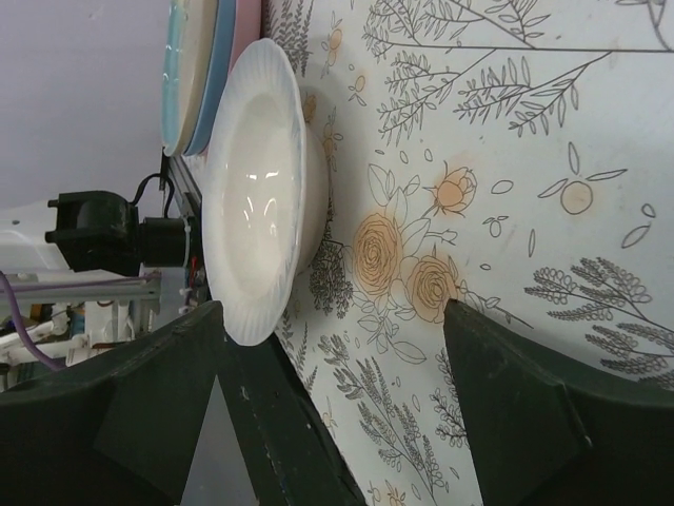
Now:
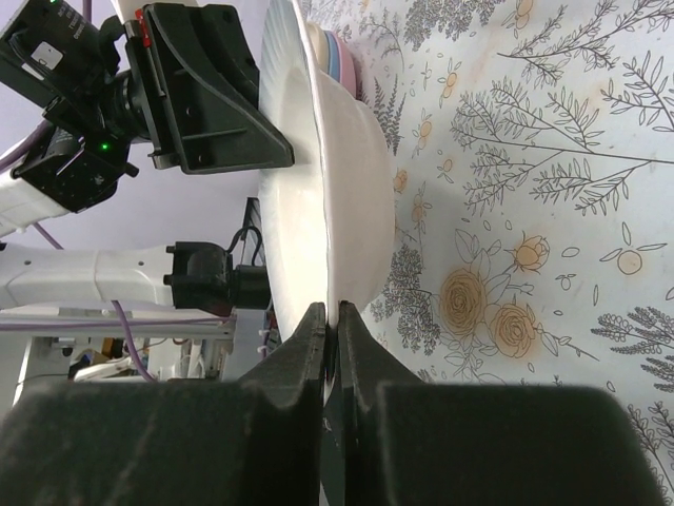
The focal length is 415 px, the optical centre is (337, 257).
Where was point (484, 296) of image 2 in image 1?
[401, 247]
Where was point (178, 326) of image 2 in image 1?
[94, 288]
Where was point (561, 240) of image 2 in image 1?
[491, 172]
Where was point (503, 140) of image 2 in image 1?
[423, 43]
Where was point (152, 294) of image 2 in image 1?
[37, 256]
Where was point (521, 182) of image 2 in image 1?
[444, 98]
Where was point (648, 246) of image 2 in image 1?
[601, 174]
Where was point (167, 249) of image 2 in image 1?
[50, 203]
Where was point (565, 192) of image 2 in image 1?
[496, 106]
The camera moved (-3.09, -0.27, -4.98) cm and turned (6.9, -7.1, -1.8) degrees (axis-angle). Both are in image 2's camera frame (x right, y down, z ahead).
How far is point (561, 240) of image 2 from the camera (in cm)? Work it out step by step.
In image 1: (491, 172)
Lens distortion: small
With the camera's turn undone = (491, 172) rotated by (-6.9, 7.1, 1.8) degrees = (551, 226)
Parallax in y = 226 - 240 = -14 px
Pixels from centre = 226 - 257 = -31 px
Depth = (focal length × move down - pixels from centre × move ahead) / parallax = (415 × (-0.27) - (-31) × (-4.98)) / (-14) = (-112.05 - 154.38) / (-14) = -266.43 / (-14) = 19.0 cm
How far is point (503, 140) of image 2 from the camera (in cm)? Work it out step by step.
In image 1: (423, 43)
Lens distortion: small
With the camera's turn undone = (423, 43) rotated by (-6.9, 7.1, 1.8) degrees = (478, 100)
Parallax in y = 100 - 140 = -40 px
Pixels from centre = 100 - 257 = -157 px
Depth = (focal length × move down - pixels from centre × move ahead) / parallax = (415 × (-0.27) - (-157) × (-4.98)) / (-40) = (-112.05 - 781.86) / (-40) = -893.91 / (-40) = 22.3 cm
